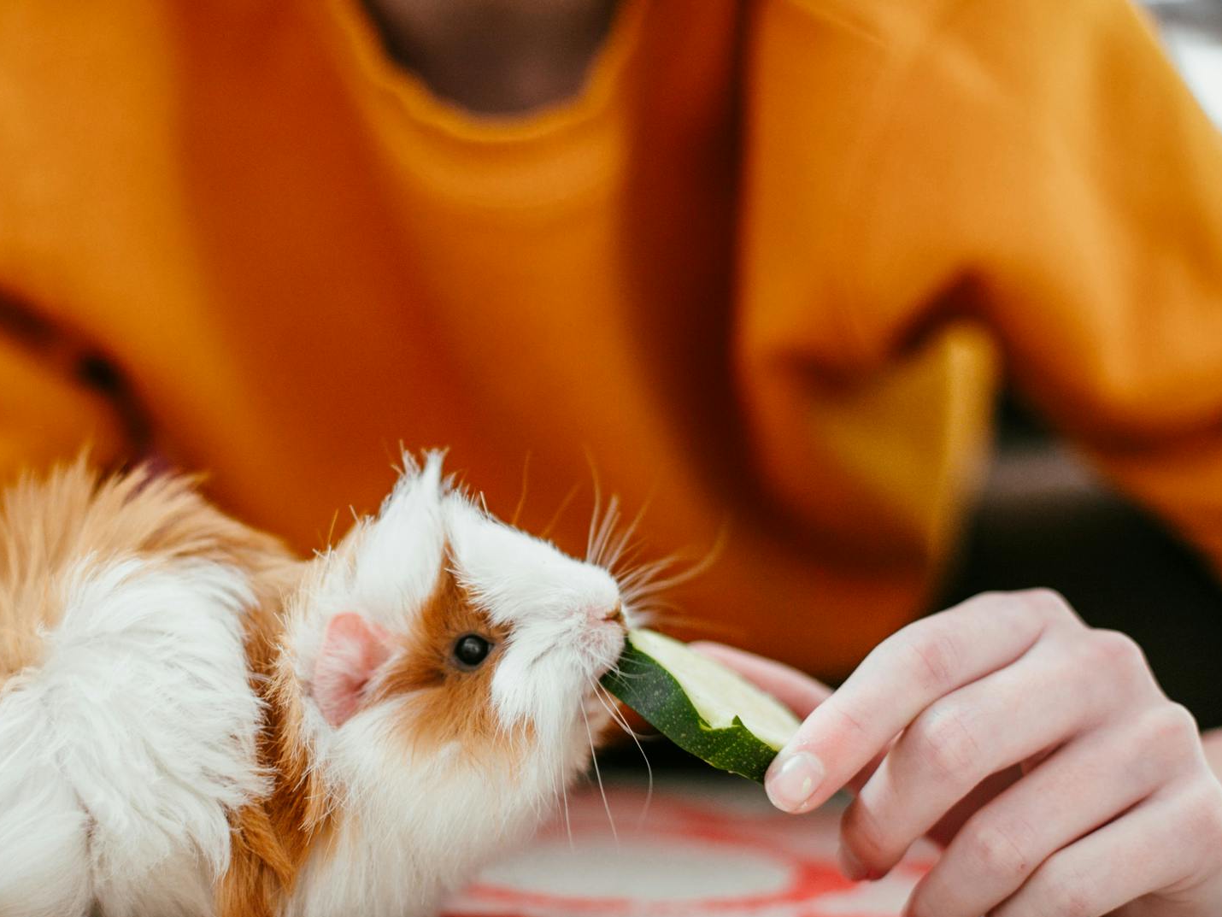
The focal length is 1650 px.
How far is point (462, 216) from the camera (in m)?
0.608
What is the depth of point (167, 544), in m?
0.470
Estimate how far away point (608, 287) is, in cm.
62.5
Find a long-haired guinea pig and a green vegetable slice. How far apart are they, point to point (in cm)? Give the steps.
Long-haired guinea pig: at (231, 716), depth ~ 43.9 cm
Green vegetable slice: at (700, 703), depth ~ 41.2 cm
Difference in the image plane ~ 12.2 cm
Depth difference = 43.9 - 41.2 = 2.7 cm
Straight-line distance = sqrt(difference in the image plane**2 + depth difference**2) = sqrt(12.2**2 + 2.7**2) = 12.5 cm
